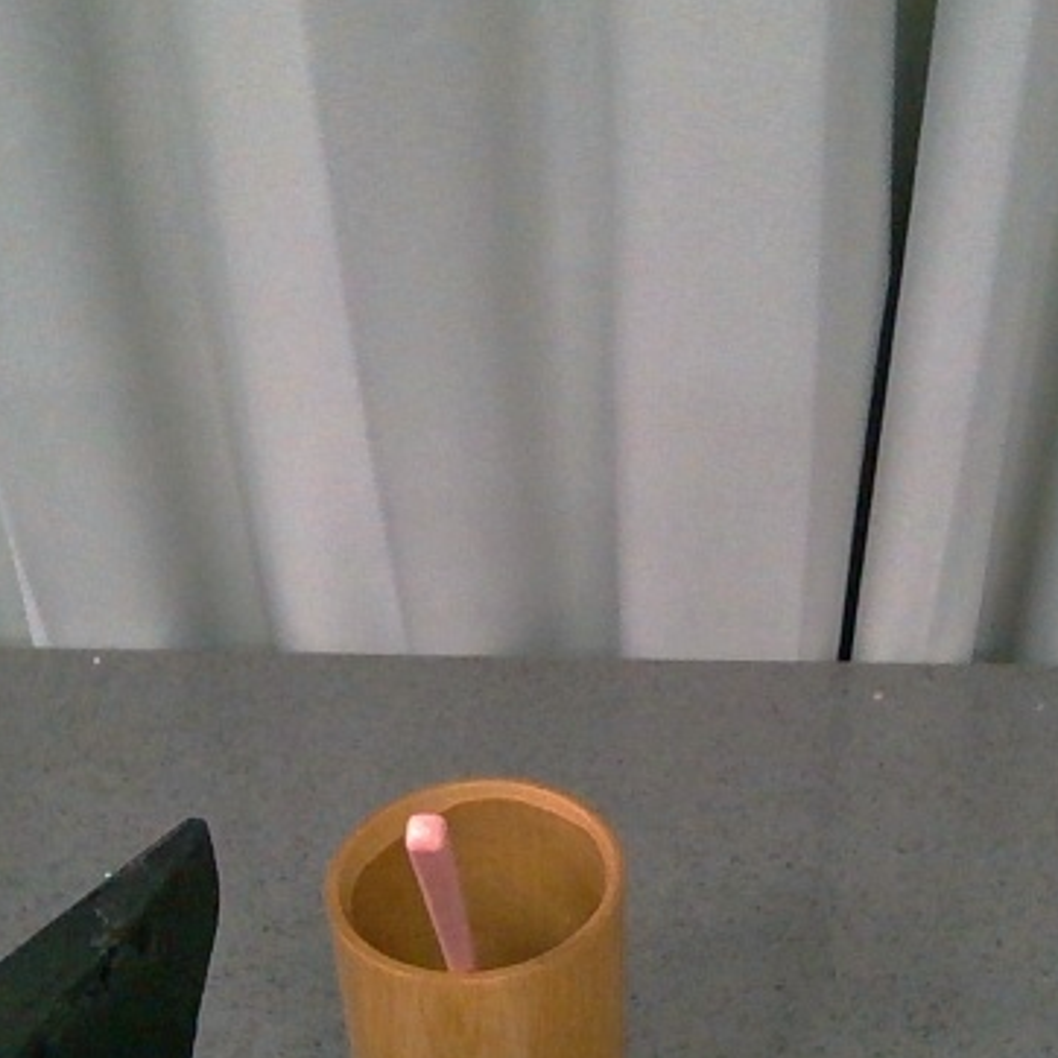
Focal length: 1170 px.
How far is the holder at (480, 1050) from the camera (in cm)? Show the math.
Actual size ≈ 7.5 cm
Edges: (349, 1028), (623, 1028)
Size in pixels = 623 − 349 = 274 px
Distance = focal length × actual size / size in pixels = 1170 × 7.5 / 274 = 32.0 cm
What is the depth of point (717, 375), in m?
0.557
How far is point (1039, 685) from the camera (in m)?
0.618
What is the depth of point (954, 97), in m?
0.493
